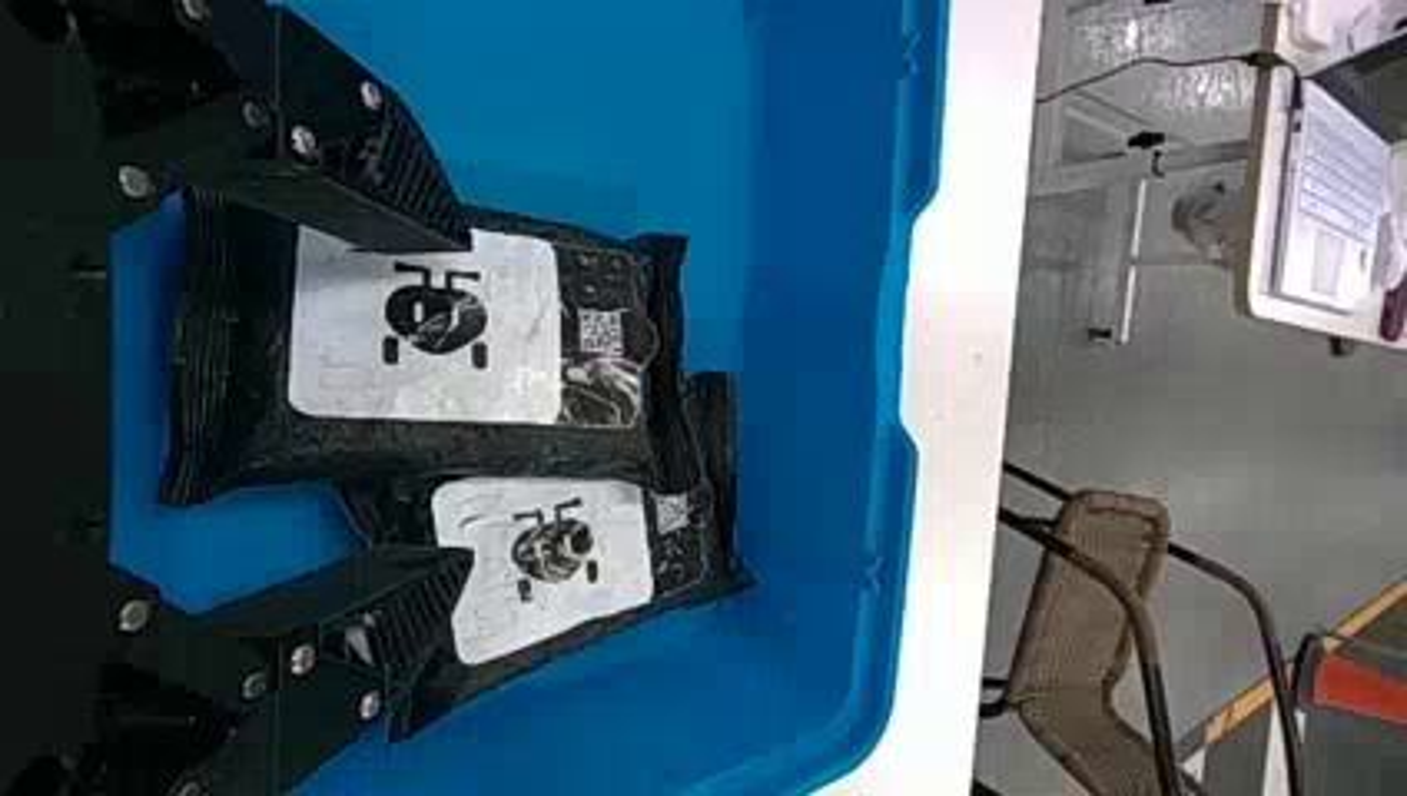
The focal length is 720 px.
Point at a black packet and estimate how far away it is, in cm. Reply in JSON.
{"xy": [396, 363], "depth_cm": 18.3}
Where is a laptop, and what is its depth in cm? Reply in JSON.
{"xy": [1352, 117], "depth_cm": 89.8}
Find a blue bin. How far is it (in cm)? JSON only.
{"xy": [721, 121], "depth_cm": 28.3}
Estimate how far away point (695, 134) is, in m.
0.277
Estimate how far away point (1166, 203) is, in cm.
213.6
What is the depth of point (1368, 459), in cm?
405.8
